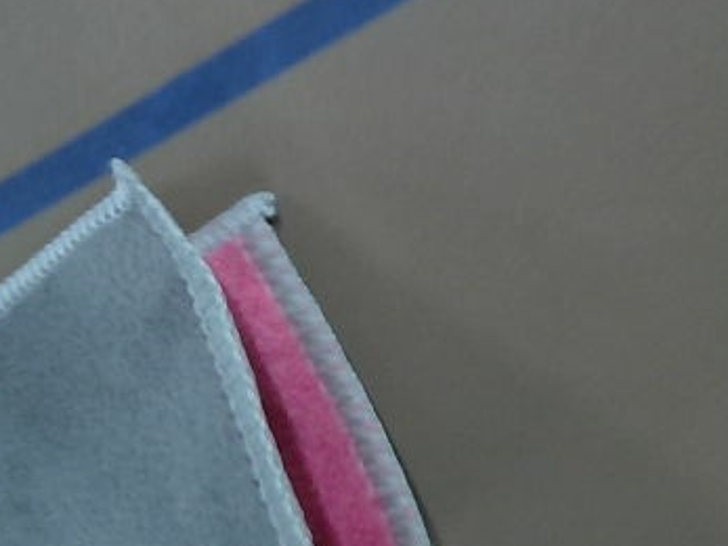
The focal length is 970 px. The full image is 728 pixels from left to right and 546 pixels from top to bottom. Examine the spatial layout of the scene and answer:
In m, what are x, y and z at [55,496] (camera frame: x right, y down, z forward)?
(-0.071, 0.052, 0.222)

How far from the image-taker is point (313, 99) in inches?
8.04

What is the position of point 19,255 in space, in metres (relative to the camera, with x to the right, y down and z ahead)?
(-0.081, -0.004, 0.223)

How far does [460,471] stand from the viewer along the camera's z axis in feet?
0.702

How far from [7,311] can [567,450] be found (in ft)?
0.420

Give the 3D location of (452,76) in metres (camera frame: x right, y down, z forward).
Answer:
(0.018, -0.040, 0.198)

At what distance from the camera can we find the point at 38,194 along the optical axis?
22.0cm

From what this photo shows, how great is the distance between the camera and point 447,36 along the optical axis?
0.197m

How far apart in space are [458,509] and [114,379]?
0.080 m

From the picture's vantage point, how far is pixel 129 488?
0.215m

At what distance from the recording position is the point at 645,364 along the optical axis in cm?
20.3

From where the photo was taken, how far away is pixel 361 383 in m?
0.214

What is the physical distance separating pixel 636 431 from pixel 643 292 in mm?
29

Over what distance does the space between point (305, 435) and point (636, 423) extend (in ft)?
0.222

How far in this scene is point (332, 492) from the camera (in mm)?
203

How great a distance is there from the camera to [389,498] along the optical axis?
203mm

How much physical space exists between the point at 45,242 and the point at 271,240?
5.7cm

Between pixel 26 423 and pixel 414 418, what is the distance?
8.8cm
